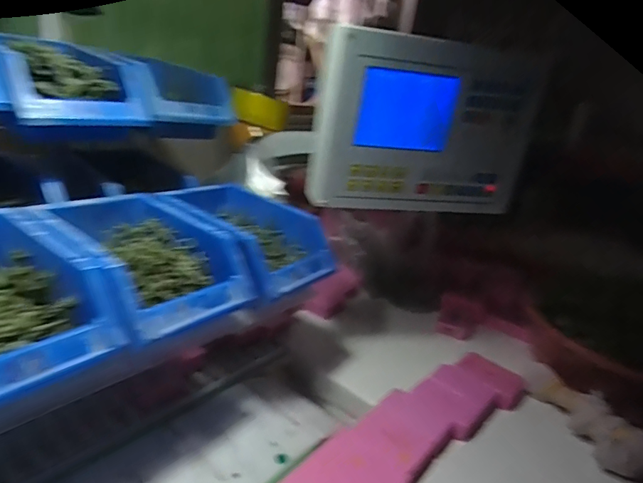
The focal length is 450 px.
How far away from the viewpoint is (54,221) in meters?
0.382

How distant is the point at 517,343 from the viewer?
0.651 m

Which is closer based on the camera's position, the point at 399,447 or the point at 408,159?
the point at 399,447

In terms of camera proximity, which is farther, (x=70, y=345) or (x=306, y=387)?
(x=306, y=387)

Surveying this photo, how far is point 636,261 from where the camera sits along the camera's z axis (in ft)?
2.067

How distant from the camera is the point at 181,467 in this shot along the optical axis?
38.7 cm

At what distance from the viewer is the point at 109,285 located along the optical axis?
329 mm

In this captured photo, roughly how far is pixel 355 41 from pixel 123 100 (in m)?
0.255

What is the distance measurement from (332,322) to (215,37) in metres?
0.842

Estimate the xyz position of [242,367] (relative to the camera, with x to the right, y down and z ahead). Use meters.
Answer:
(-0.095, 0.152, 0.544)

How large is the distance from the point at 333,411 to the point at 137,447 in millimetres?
208

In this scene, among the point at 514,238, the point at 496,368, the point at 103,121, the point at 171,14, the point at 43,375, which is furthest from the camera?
the point at 171,14

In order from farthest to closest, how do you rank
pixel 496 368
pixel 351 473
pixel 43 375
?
pixel 496 368
pixel 351 473
pixel 43 375

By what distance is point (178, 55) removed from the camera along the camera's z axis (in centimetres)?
113.4

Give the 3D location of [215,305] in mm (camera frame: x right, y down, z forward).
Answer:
(-93, 56, 392)

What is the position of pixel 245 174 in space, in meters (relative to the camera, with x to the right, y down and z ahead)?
(-0.123, -0.108, 0.723)

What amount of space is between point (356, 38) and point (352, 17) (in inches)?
52.91

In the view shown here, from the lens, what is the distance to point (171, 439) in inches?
16.22

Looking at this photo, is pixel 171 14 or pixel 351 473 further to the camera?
pixel 171 14

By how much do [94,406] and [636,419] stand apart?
2.139 feet

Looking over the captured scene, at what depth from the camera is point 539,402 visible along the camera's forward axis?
0.549 m

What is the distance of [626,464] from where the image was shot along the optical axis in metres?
0.469

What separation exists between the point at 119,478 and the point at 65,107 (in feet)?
1.110
